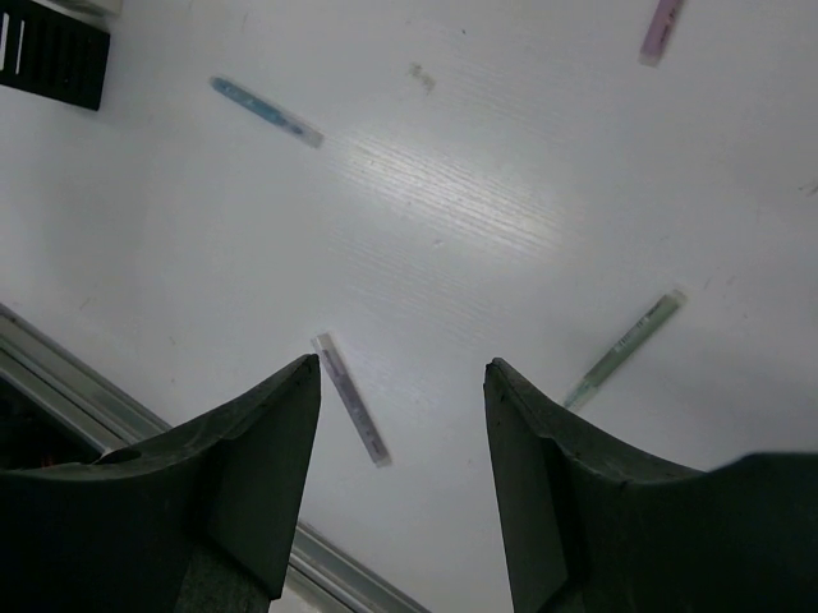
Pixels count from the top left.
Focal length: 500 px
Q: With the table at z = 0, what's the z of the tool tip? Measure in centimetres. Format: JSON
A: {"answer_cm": 22.3}
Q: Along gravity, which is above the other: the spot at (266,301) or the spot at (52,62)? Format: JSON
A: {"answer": "spot at (52,62)"}
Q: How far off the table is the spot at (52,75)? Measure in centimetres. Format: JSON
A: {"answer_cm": 4.5}
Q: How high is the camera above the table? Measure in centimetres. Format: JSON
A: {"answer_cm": 35.6}
